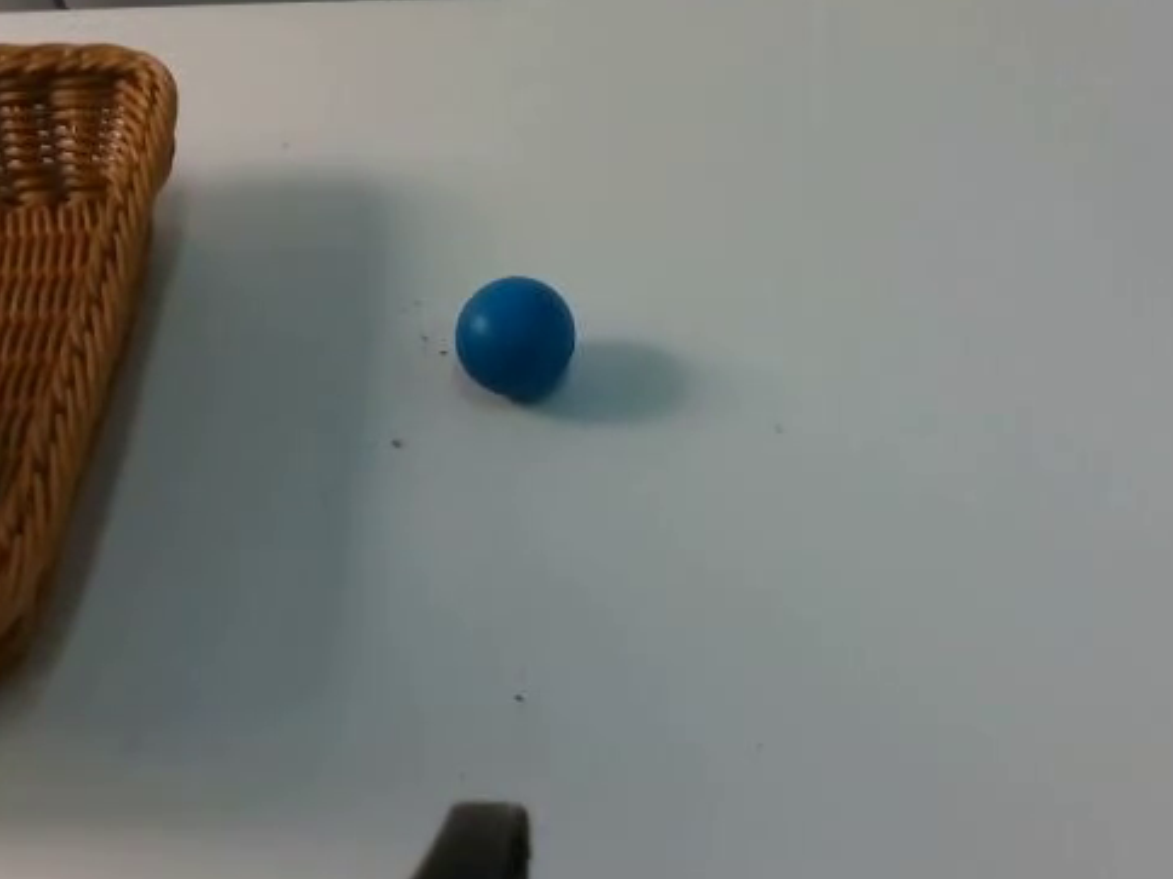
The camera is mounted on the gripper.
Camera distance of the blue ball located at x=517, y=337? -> approximately 49.8 centimetres
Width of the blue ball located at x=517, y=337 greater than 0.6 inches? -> yes
